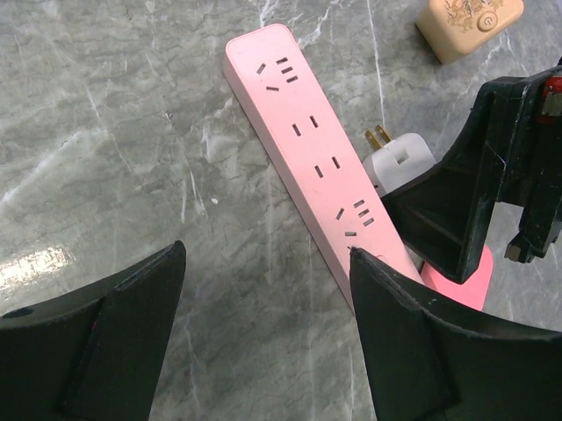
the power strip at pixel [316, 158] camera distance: 8.2 inches
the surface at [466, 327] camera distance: 2.6 inches
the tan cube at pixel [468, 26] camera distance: 10.8 inches
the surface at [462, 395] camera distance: 2.4 inches
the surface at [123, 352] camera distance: 3.7 inches
